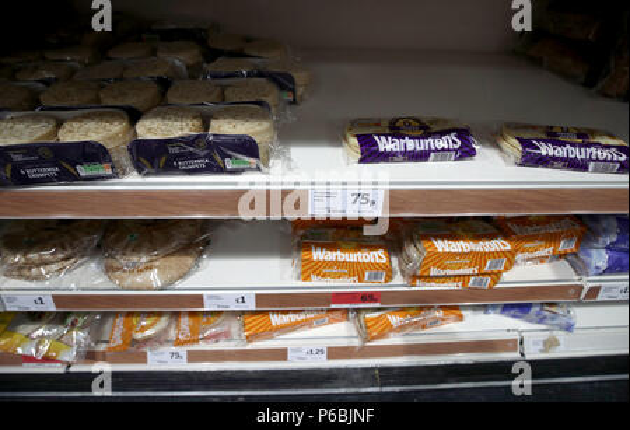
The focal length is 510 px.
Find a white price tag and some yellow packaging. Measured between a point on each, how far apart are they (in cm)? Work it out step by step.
White price tag: at (346, 203), depth ≈ 67.2 cm
Yellow packaging: at (457, 250), depth ≈ 78.6 cm
Gap across the image ≈ 19.2 cm
Depth gap = 78.6 - 67.2 = 11.4 cm
Straight-line distance = sqrt(gap across the image^2 + depth gap^2) = sqrt(19.2^2 + 11.4^2) = 22.3 cm
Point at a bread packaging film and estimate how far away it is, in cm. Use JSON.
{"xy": [203, 139], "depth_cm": 64.3}
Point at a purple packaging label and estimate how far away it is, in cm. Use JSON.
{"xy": [195, 154], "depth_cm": 65.1}
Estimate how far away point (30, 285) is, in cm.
78.9
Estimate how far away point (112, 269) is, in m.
0.808
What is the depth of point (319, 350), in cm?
93.6
